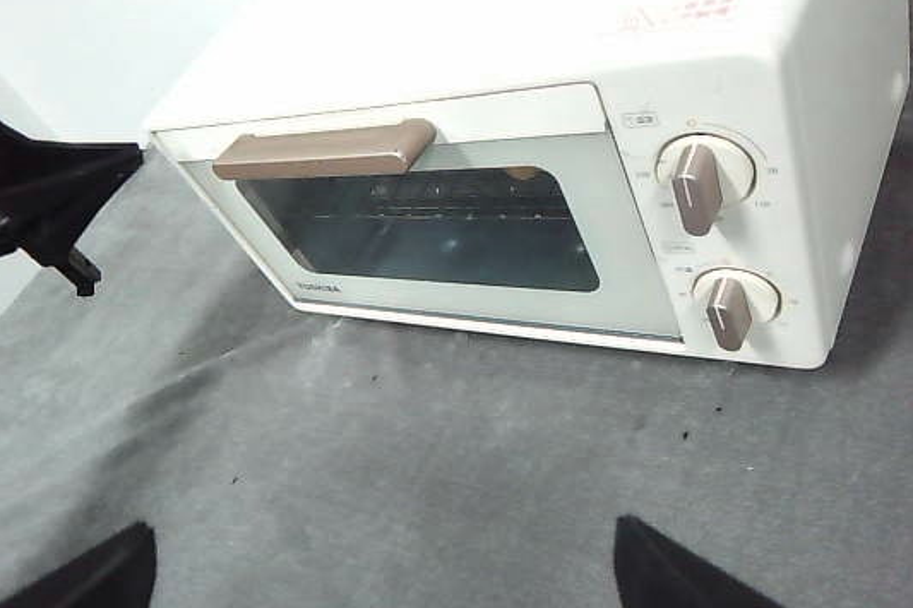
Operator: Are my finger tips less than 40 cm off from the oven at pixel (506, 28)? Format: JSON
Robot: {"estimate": true}
